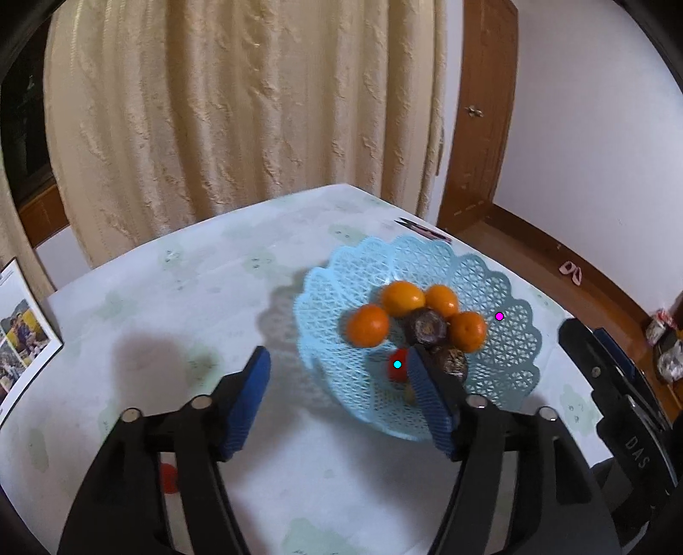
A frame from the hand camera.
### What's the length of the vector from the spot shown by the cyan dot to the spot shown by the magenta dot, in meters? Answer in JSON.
{"answer_m": 0.124}

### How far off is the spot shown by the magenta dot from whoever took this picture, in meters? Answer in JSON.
{"answer_m": 0.227}

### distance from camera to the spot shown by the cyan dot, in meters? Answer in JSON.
{"answer_m": 0.196}

